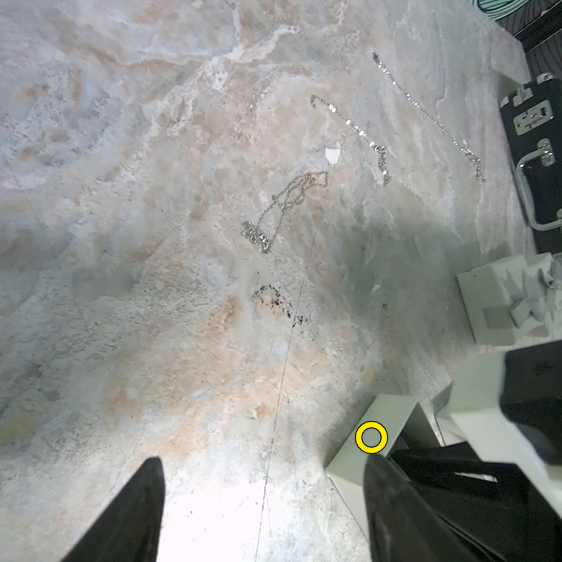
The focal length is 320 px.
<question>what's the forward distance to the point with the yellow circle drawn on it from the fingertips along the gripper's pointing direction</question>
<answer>8.7 cm</answer>
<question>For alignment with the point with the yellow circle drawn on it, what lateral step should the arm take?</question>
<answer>right 7.3 cm</answer>
